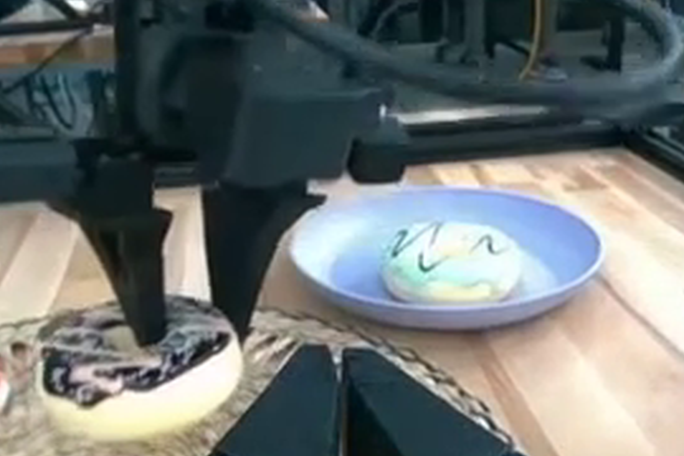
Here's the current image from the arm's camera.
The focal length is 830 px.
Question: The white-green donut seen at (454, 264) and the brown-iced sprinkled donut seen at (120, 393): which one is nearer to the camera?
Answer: the brown-iced sprinkled donut

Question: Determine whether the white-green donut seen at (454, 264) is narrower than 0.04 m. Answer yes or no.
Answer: no

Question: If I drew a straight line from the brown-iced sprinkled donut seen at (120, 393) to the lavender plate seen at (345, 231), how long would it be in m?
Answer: 0.314 m

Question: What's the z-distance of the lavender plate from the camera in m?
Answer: 0.585 m

